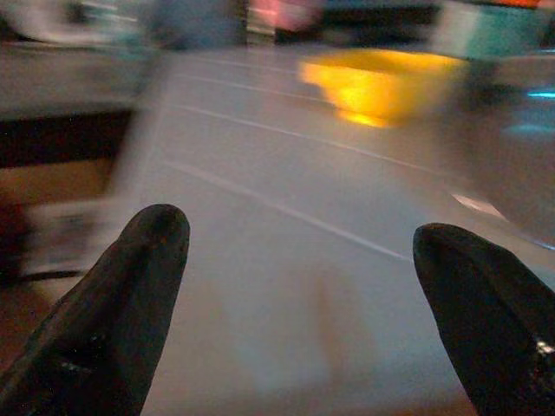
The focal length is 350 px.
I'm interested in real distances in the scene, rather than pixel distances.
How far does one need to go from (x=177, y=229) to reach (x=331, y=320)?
96 millimetres

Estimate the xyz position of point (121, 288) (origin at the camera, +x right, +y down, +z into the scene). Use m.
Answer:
(-0.029, 0.015, 0.065)

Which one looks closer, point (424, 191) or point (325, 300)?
point (325, 300)

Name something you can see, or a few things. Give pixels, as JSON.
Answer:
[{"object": "yellow bowl", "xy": [381, 82]}]

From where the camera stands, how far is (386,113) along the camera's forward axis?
324mm

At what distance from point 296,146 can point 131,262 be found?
0.255 metres

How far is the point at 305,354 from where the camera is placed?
14.6 centimetres

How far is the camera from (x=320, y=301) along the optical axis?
0.555ft

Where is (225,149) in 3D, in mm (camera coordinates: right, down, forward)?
(-49, -50, 313)

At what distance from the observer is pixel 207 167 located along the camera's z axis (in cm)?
28.5

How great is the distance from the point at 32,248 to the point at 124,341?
127.5cm

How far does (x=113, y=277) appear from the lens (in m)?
0.066

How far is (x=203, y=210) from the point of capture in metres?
0.234

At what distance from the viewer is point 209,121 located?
1.220ft

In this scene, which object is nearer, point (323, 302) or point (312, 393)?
point (312, 393)

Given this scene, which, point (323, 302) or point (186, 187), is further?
point (186, 187)

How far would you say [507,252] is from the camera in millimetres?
77
